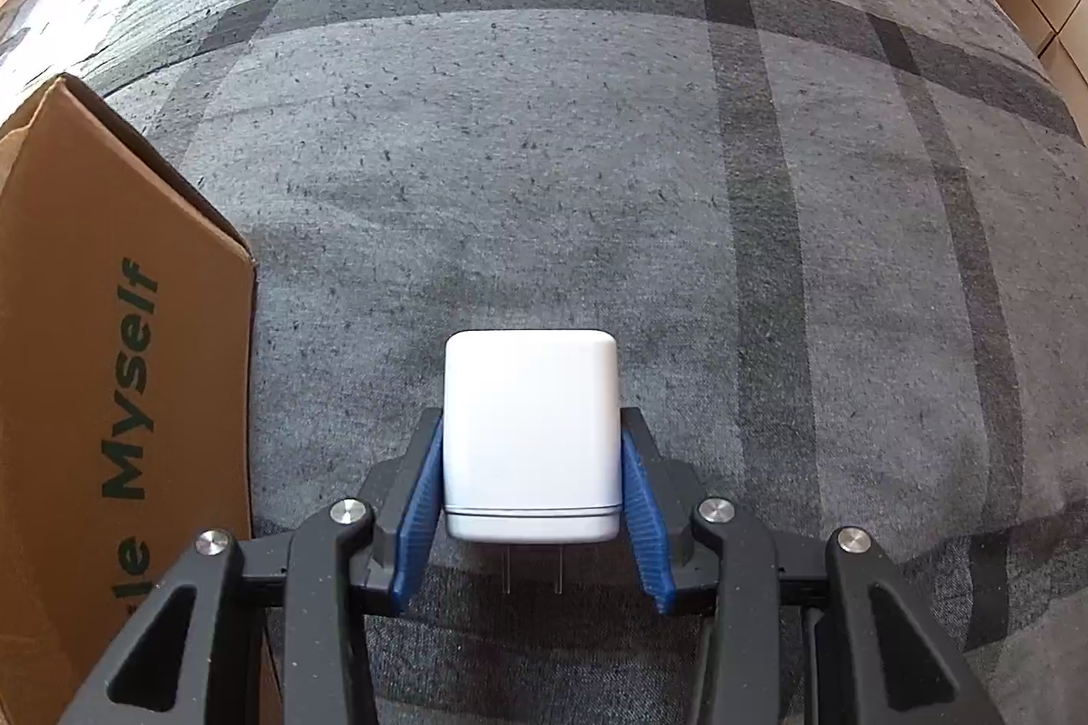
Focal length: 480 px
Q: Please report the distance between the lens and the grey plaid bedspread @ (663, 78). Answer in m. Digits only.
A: 0.189
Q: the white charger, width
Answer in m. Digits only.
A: 0.039
